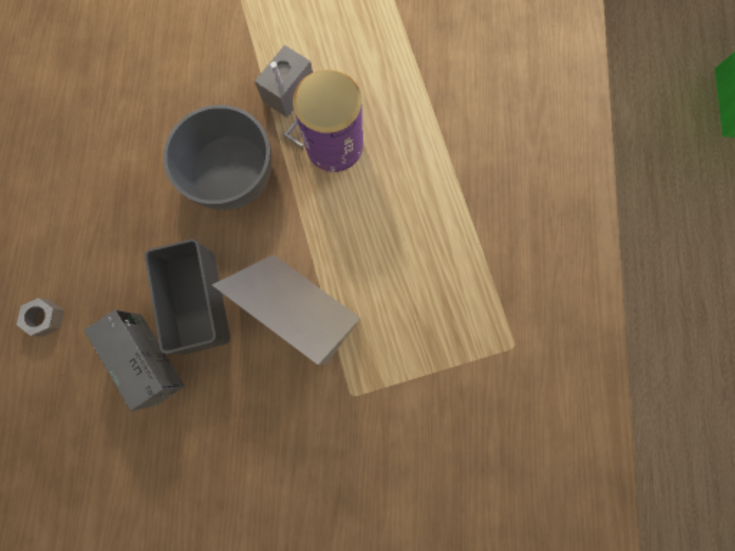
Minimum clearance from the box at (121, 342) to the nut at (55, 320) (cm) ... 6.5
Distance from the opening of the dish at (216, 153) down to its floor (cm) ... 4.9
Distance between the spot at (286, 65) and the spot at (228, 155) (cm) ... 13.4
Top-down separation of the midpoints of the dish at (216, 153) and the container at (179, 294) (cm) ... 17.1
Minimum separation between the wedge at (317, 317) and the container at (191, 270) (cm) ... 1.9
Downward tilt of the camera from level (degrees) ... 79
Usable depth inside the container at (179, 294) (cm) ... 5.2
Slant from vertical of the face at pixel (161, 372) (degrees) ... 1
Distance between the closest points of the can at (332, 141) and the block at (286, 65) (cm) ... 3.8
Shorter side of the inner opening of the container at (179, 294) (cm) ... 5.6
